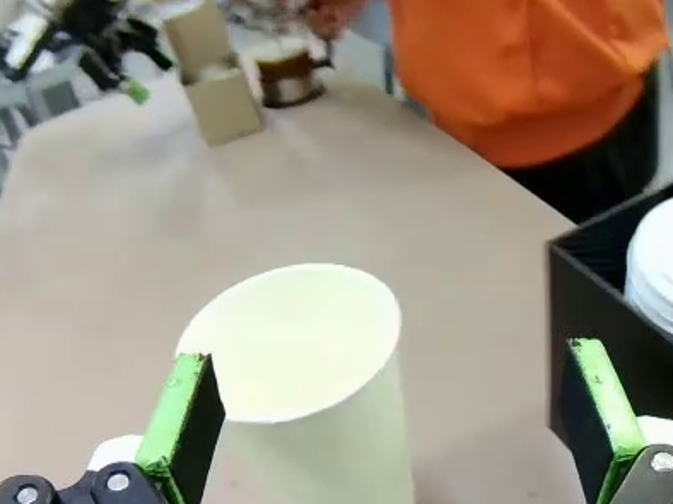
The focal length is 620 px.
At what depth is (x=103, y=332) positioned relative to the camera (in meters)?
0.544

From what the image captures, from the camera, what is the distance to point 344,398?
21.0 cm

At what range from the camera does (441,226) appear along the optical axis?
564mm

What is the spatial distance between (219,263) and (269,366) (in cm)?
32.4

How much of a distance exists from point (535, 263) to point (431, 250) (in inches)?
3.70

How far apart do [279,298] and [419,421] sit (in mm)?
168

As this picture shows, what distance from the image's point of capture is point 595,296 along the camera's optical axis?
0.850ft

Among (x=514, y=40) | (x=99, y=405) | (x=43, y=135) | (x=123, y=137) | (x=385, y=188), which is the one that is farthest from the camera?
(x=43, y=135)

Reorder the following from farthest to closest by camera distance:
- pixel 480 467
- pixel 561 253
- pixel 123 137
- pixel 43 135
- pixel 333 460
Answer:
pixel 43 135 > pixel 123 137 > pixel 480 467 > pixel 561 253 > pixel 333 460

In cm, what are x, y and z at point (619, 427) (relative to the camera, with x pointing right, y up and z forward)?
(5.0, -3.2, 10.1)

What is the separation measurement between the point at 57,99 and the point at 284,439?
2.712 meters

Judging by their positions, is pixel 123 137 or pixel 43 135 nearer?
pixel 123 137

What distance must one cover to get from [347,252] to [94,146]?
587 mm

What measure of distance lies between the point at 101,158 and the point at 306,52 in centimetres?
35.3

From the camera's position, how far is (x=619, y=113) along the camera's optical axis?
59.8 cm

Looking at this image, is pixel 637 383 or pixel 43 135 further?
pixel 43 135

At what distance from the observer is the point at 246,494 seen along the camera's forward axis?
0.375 metres

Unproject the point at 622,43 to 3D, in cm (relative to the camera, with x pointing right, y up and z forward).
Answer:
(28.1, 20.1, 54.1)

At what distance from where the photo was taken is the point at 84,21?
2.371 ft

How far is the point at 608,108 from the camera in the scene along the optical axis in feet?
1.942

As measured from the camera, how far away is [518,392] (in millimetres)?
393

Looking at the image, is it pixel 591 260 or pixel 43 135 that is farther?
pixel 43 135

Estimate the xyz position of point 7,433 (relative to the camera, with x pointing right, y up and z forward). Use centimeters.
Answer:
(-27.5, -15.6, 45.7)
